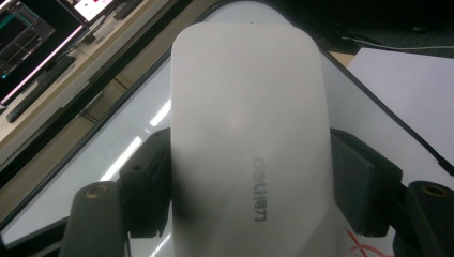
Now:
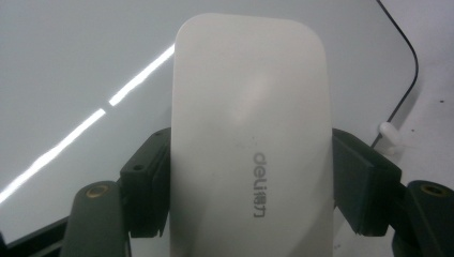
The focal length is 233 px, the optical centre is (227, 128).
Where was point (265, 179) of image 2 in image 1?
moved
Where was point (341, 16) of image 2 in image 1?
out of view
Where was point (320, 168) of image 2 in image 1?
moved
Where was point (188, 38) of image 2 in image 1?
moved
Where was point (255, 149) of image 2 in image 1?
moved
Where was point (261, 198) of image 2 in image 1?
moved
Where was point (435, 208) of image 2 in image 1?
on the gripper
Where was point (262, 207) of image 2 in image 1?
moved
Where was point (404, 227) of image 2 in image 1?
on the gripper
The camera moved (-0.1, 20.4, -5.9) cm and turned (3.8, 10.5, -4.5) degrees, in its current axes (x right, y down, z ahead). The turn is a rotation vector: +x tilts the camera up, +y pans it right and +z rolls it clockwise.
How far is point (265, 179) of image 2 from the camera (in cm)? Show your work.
Match in image 1: it moved, so can't triangulate
Estimated depth ~ 8.3 cm
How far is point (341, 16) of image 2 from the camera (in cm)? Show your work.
Match in image 1: out of view, so can't triangulate
Estimated depth ~ 19.7 cm
